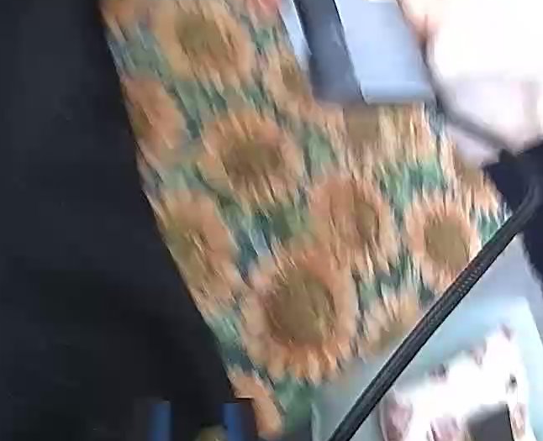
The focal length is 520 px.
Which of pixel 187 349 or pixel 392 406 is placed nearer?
pixel 187 349

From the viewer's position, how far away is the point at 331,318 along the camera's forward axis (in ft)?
0.93

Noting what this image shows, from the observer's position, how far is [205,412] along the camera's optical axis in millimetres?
228

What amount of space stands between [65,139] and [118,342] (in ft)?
0.35

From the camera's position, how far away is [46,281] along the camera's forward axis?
0.21 metres

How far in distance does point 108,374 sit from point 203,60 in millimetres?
200

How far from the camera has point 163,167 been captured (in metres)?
0.28

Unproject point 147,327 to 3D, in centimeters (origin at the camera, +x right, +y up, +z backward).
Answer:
(-5.7, -4.9, -23.0)

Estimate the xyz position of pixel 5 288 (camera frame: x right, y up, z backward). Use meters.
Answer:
(-0.113, -0.028, -0.200)

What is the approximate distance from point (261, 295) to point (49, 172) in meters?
0.13

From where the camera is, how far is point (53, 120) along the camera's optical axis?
247mm

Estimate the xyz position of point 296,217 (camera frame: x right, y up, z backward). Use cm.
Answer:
(1.4, 0.2, -29.6)

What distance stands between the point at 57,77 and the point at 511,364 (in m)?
0.48

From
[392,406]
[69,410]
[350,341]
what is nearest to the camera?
[69,410]

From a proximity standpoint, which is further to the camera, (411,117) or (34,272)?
(411,117)

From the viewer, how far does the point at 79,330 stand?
8.23 inches

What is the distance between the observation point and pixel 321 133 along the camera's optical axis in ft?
1.03

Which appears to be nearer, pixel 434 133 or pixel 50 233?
pixel 50 233

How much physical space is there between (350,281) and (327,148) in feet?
0.27

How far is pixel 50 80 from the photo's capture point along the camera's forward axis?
254mm

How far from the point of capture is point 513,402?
0.47 m

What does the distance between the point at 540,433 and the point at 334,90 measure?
0.48 metres

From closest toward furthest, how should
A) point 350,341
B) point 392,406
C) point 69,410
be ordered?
point 69,410 < point 350,341 < point 392,406
